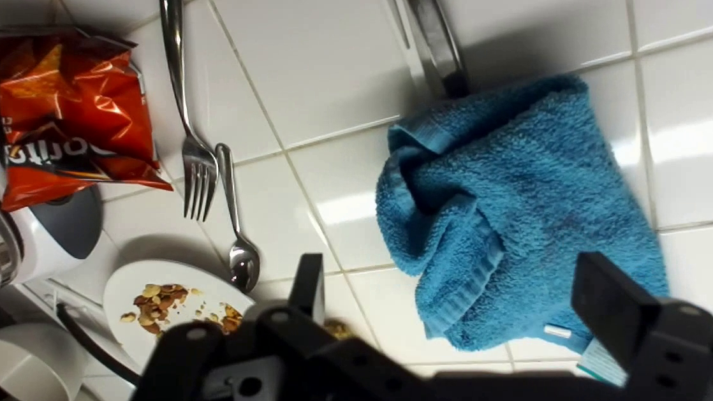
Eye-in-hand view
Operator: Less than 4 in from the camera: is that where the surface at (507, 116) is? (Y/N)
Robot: N
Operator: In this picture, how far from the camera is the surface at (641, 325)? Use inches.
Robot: 4.8 in
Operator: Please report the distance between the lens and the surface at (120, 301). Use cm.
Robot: 46.4 cm
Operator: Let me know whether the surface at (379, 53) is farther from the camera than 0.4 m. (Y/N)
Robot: N
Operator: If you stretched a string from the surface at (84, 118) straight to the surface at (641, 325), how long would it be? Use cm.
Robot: 35.4 cm
